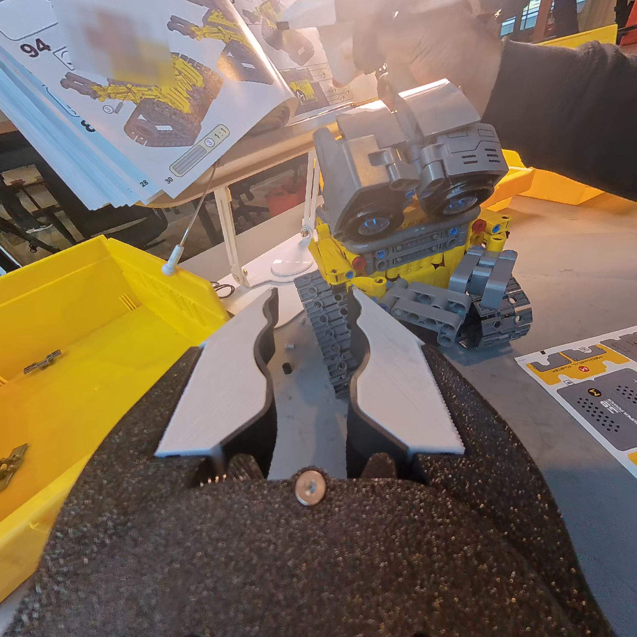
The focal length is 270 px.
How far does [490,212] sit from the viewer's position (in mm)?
175

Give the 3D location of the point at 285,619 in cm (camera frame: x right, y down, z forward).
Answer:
(-0.5, 4.2, 3.8)

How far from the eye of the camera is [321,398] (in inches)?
8.49

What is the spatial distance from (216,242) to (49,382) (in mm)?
1775

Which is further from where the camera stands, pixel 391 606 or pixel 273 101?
pixel 273 101

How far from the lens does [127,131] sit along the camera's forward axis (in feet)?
0.524

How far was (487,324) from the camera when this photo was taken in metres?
0.191

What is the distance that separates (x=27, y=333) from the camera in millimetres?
316

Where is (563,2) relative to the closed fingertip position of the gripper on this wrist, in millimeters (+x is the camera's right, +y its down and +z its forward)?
(1808, -2318, 1822)

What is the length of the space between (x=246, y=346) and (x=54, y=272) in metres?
0.373

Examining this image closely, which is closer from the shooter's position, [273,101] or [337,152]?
[337,152]

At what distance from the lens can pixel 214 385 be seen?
0.259 ft

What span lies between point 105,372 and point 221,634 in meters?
0.336

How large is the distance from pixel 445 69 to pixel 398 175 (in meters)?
0.183

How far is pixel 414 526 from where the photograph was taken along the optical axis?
0.154 ft

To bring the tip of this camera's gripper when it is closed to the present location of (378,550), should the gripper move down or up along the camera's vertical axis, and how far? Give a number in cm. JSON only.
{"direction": "down", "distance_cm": 5.3}

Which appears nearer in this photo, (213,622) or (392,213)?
(213,622)

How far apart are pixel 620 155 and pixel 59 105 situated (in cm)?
40.1

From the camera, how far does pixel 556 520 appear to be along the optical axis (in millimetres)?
51

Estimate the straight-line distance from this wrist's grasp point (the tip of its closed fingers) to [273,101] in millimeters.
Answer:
149

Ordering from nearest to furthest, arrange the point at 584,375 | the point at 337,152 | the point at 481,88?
1. the point at 337,152
2. the point at 584,375
3. the point at 481,88

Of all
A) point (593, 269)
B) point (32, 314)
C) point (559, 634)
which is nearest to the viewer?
point (559, 634)

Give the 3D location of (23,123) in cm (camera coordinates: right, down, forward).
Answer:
(-16.9, -11.2, 15.3)

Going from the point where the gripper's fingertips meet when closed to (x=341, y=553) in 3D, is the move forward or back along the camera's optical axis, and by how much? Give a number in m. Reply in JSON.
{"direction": "back", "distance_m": 0.109}

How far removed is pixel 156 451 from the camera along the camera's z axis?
62 mm

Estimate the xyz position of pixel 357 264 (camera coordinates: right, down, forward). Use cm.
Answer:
(2.4, -3.3, 16.2)

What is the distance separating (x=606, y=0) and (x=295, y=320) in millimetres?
5487
